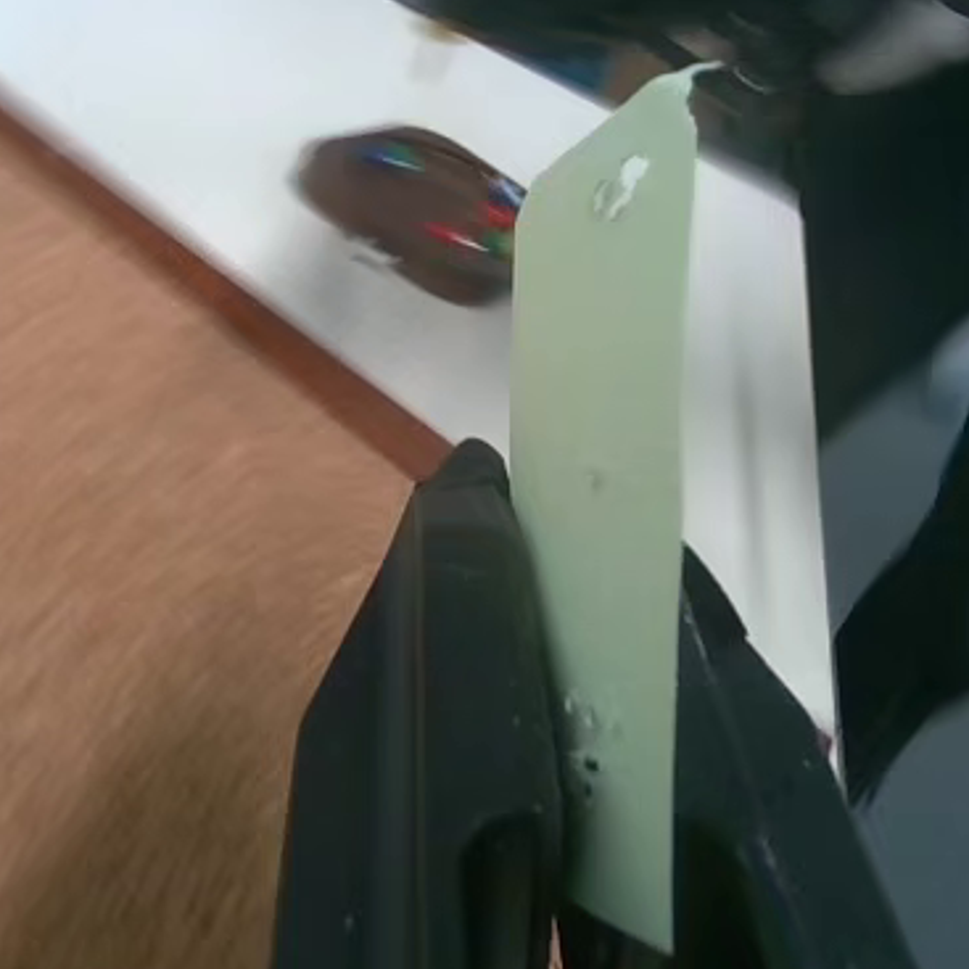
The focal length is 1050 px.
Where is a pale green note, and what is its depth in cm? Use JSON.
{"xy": [603, 220], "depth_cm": 7.6}
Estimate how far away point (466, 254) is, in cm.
33.7
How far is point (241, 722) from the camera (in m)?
0.171
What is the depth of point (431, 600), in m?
0.070
